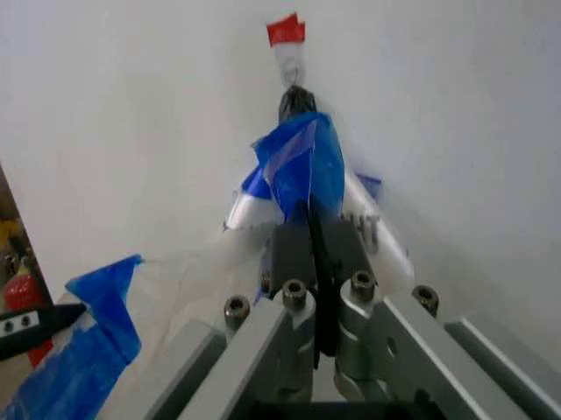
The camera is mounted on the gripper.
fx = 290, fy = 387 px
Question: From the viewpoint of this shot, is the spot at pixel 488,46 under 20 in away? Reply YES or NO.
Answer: YES

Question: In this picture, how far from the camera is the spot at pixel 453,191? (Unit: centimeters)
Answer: 42.2

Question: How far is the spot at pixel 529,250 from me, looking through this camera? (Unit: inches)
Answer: 16.1

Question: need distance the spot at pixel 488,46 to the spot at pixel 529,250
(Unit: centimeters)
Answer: 22.8

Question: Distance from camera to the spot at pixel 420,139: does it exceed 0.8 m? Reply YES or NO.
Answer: NO

